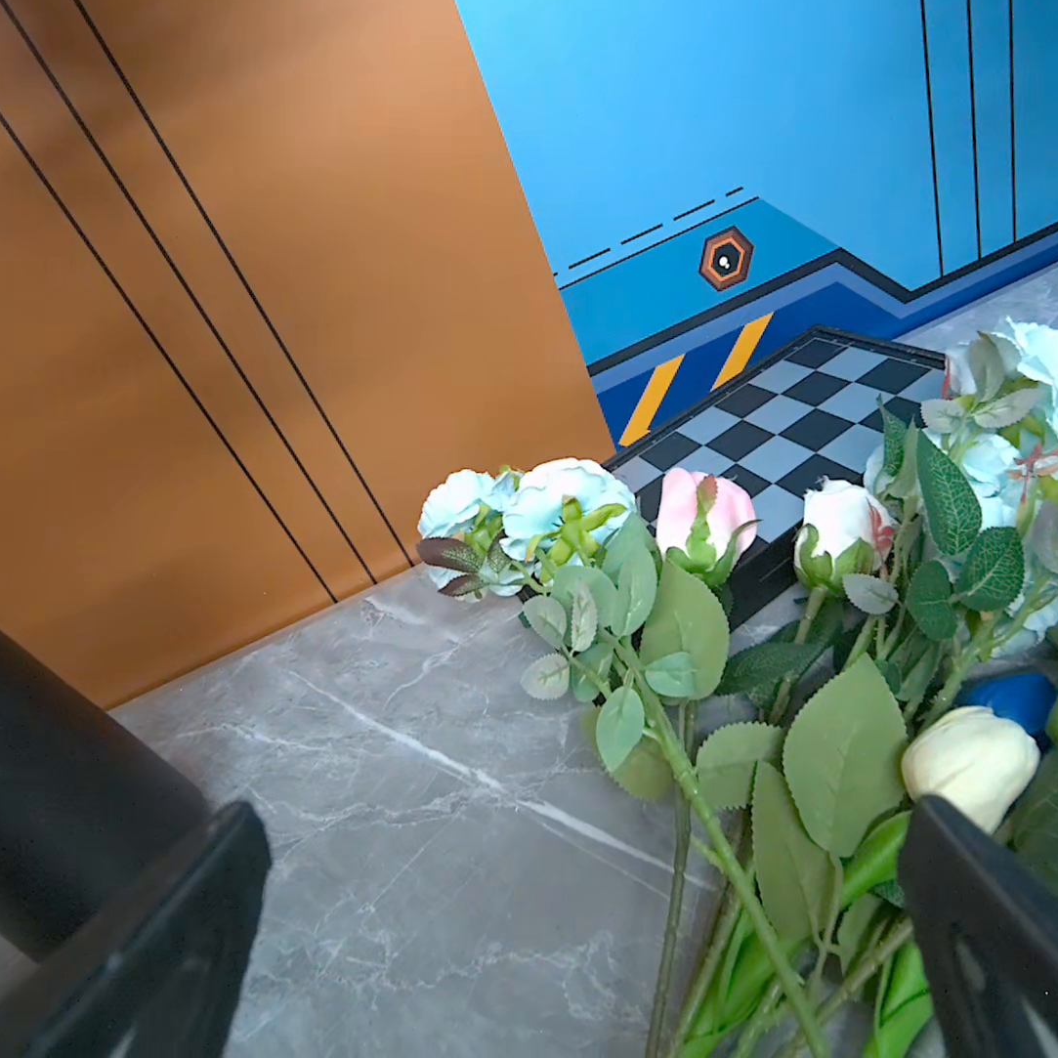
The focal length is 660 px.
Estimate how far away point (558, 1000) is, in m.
0.261
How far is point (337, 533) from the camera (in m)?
0.550
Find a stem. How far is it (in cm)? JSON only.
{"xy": [689, 709], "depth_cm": 28.8}
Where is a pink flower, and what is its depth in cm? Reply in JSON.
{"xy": [735, 514], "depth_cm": 34.0}
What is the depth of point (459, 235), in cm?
47.4
